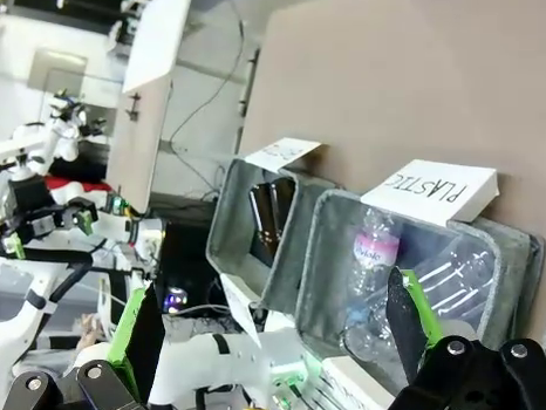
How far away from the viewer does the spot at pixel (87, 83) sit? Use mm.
about 5555 millimetres

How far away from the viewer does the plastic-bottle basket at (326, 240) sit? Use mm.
about 574 millimetres

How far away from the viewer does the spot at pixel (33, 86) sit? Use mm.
about 5174 millimetres

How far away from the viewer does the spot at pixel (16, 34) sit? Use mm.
about 4909 millimetres

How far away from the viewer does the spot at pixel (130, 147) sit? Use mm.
about 2162 millimetres

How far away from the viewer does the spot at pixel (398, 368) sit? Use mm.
about 502 millimetres

